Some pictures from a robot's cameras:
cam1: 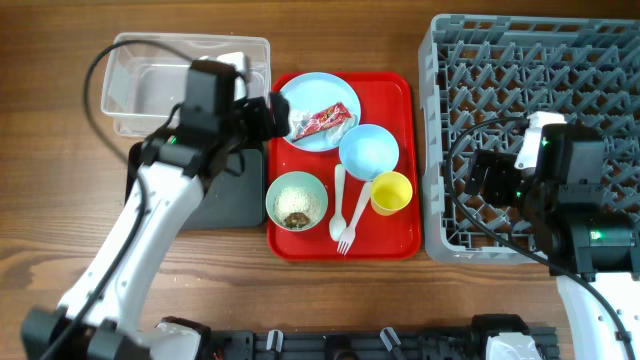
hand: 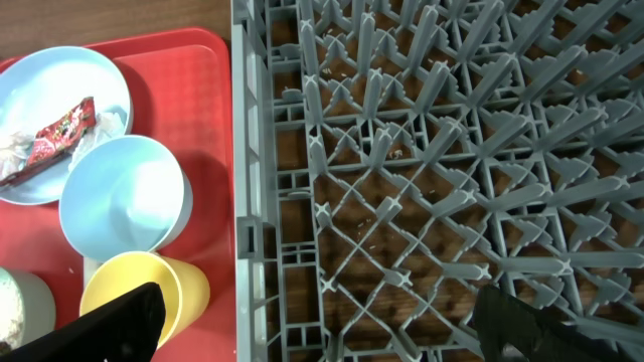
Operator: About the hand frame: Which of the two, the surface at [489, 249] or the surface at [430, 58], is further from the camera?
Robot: That's the surface at [430, 58].
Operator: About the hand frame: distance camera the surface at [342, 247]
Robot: I'd estimate 30.9 cm.
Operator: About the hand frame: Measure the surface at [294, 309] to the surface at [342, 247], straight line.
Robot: The distance is about 7.2 cm.
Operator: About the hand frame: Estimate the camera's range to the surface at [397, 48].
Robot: It's roughly 34.3 cm from the lens.
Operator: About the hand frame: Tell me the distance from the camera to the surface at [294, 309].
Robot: 30.1 cm from the camera.
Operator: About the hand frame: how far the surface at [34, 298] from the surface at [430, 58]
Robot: They're about 45.6 cm apart.
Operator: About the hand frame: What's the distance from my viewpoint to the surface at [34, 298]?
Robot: Roughly 30.0 cm.
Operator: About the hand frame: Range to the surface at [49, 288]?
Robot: 32.6 cm from the camera.
